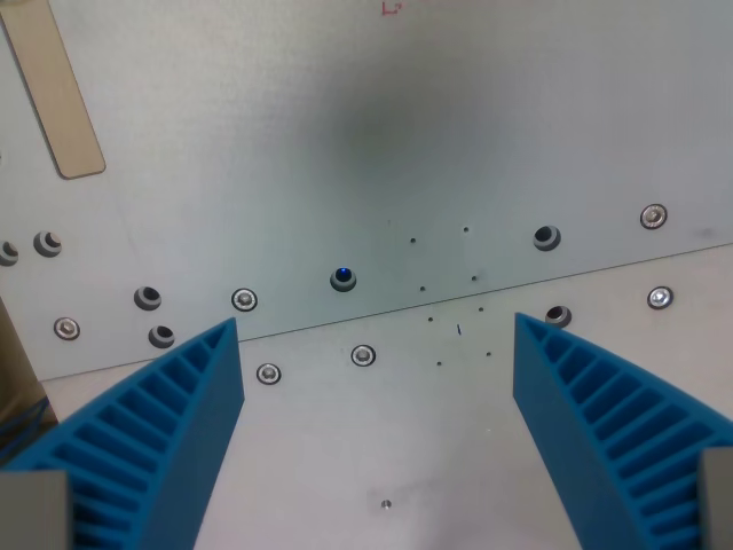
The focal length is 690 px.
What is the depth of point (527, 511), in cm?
54.6
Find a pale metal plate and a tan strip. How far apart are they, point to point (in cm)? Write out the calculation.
Pale metal plate: pixel (378, 138), depth ~ 43.7 cm
Tan strip: pixel (55, 86), depth ~ 42.3 cm
Offset in the image plane ~ 19.7 cm
Depth offset = 43.7 - 42.3 = 1.4 cm
Total distance = sqrt(offset in the image plane**2 + depth offset**2) = sqrt(19.7**2 + 1.4**2) = 19.7 cm
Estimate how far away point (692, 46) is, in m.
0.420
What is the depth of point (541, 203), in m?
0.456
